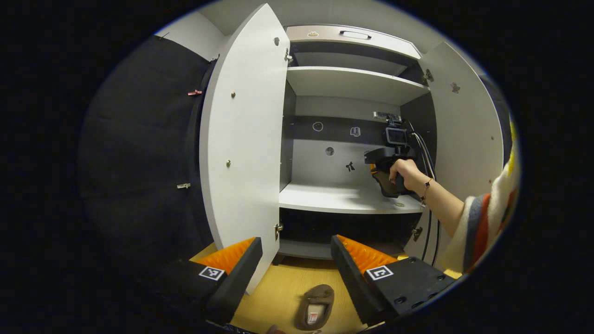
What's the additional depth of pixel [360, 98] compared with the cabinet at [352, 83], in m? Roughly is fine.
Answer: 0.13m
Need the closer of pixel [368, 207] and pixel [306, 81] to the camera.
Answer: Pixel [368, 207]
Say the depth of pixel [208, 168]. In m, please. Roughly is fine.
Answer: 0.15m
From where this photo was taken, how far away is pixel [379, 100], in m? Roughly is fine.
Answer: 0.54m
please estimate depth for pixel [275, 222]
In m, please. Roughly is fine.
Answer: 0.39m
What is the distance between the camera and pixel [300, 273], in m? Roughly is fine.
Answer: 0.42m
